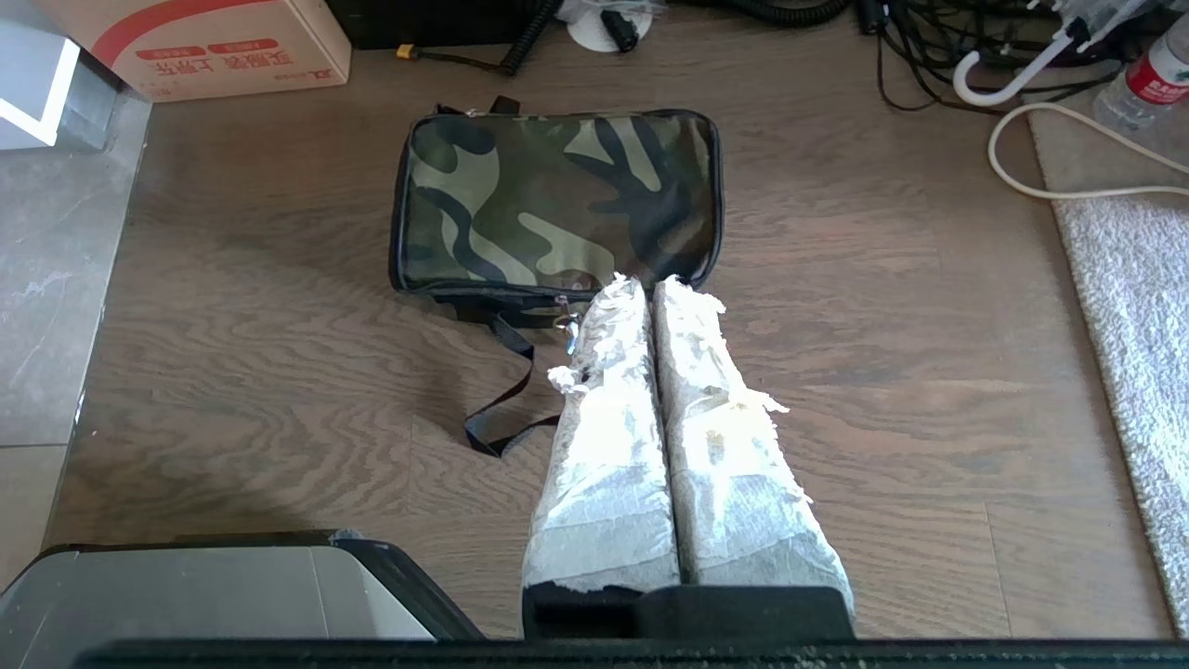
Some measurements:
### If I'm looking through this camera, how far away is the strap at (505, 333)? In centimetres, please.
60.0 cm

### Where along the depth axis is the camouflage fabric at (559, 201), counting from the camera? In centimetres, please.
57.6 cm

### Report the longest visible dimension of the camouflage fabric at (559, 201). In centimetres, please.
30.1 cm

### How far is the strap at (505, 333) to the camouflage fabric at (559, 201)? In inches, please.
5.5 in

